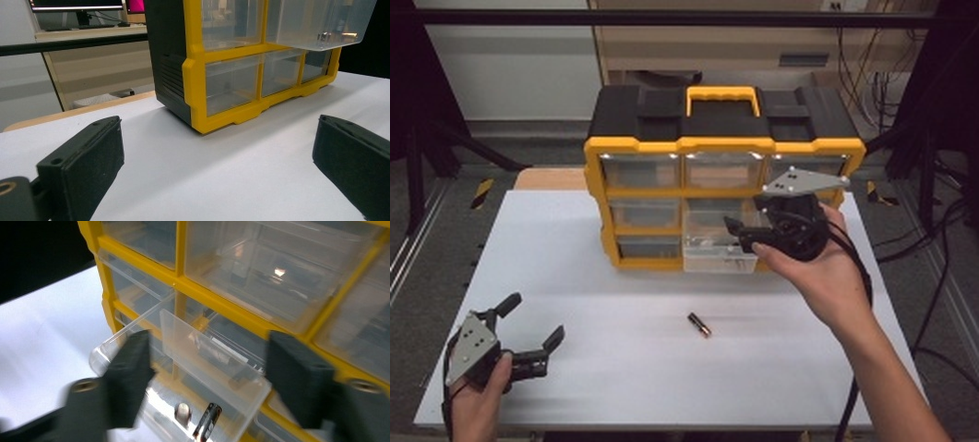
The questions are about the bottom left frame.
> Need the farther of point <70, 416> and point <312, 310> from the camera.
The farther one is point <312, 310>.
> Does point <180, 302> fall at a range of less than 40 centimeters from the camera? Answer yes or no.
Yes
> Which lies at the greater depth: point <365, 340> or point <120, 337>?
Point <120, 337>, I'd say.
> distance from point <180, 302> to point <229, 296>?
Around 5.6 centimeters, point to point.
